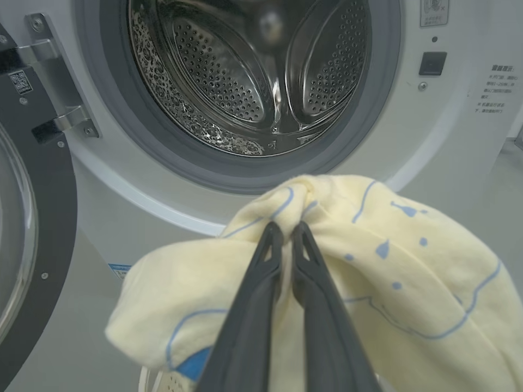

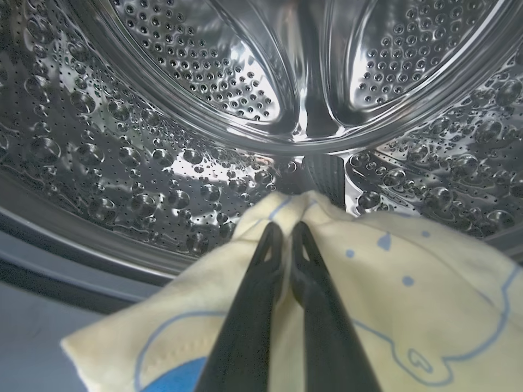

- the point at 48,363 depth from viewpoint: 127 mm.
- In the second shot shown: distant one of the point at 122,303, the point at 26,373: The point at 122,303.
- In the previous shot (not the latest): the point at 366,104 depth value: 272 mm.
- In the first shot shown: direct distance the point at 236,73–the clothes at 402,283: 626 mm.
